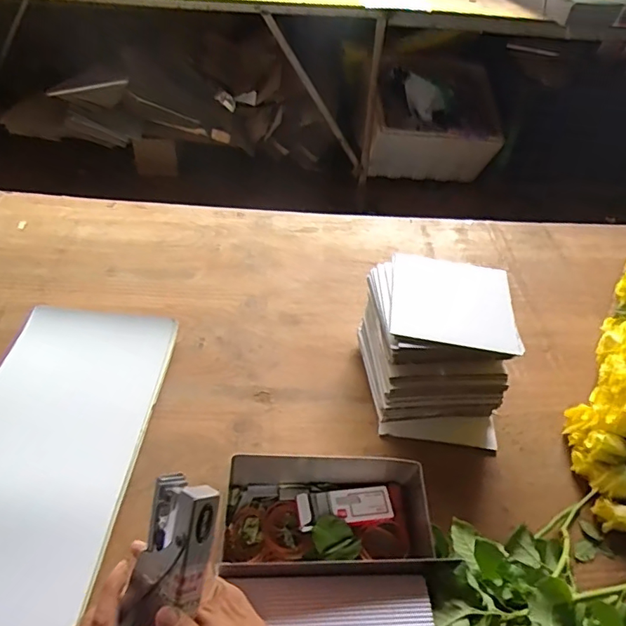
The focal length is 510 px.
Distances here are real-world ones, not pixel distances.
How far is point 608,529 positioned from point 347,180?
176.6 cm

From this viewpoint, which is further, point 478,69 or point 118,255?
point 478,69

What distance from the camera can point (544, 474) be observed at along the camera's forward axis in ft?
2.131

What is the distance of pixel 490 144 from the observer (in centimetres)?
217.7

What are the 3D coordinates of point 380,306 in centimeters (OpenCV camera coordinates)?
(8.8, -0.9, 66.4)

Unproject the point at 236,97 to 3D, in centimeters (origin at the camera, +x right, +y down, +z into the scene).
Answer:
(-28.5, -79.9, 187.1)

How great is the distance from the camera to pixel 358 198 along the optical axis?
87.09 inches

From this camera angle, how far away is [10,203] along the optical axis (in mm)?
933

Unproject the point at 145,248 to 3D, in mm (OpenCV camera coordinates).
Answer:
(-291, -111, 877)

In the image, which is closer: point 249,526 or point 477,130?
point 249,526

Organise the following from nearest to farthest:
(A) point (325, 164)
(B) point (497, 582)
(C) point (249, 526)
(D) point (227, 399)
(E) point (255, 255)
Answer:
(B) point (497, 582) < (C) point (249, 526) < (D) point (227, 399) < (E) point (255, 255) < (A) point (325, 164)

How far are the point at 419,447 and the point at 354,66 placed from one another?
1.837 m

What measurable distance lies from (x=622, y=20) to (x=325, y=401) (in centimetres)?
187.0

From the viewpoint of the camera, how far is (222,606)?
0.343 m

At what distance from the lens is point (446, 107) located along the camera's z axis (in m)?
2.102

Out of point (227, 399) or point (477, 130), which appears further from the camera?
point (477, 130)

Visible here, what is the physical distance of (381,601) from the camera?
0.409 m

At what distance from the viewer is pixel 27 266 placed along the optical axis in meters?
0.817

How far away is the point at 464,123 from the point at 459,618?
86.17 inches

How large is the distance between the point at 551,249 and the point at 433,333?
516 mm

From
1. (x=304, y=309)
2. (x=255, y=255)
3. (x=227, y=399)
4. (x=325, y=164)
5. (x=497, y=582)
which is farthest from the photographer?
(x=325, y=164)

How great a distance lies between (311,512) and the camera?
0.551m

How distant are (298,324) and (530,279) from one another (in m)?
0.441
